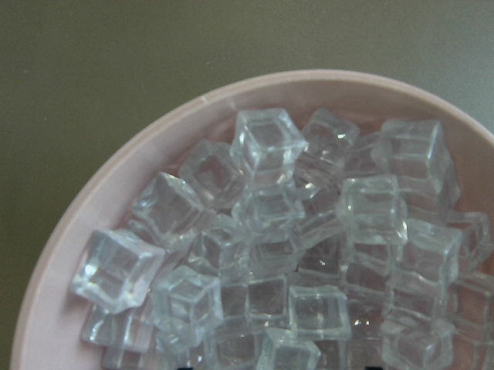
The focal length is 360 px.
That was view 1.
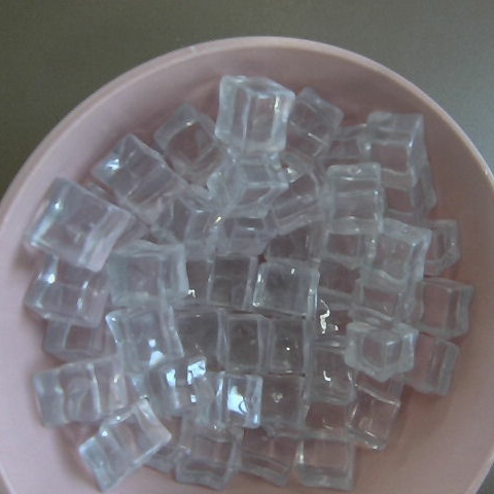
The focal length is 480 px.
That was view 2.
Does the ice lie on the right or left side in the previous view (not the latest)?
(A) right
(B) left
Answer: B
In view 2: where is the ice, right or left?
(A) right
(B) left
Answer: B
